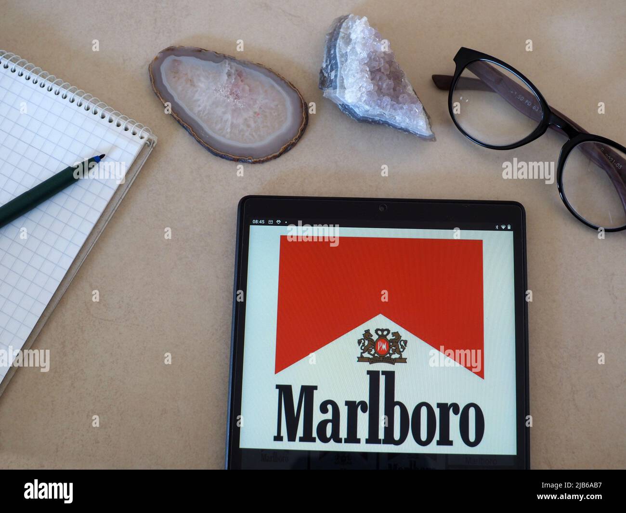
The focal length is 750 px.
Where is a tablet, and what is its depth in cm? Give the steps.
Pixel: (379, 334)
Endpoints: (233, 339), (526, 331)
Span in pixels = √((526 − 233)² + (339 − 331)²) = 293 px
True span ≈ 14.7 cm
Distance = focal length × true span / span in pixels = 750 × 14.7 / 293 = 37.6 cm
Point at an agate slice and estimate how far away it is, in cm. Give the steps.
Pixel: (229, 102)
Endpoints: (150, 64), (301, 137)
Span in pixels = √((301 − 150)² + (137 − 64)²) = 168 px
True span ≈ 9.0 cm
Distance = focal length × true span / span in pixels = 750 × 9.0 / 168 = 40.2 cm
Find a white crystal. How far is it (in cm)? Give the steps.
Pixel: (373, 79)
Endpoints: (340, 29), (425, 137)
Span in pixels = √((425 − 340)² + (137 − 29)²) = 137 px
True span ≈ 7.2 cm
Distance = focal length × true span / span in pixels = 750 × 7.2 / 137 = 39.4 cm
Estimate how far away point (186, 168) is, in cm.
40.1
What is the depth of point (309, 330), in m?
0.38
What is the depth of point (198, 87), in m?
0.40
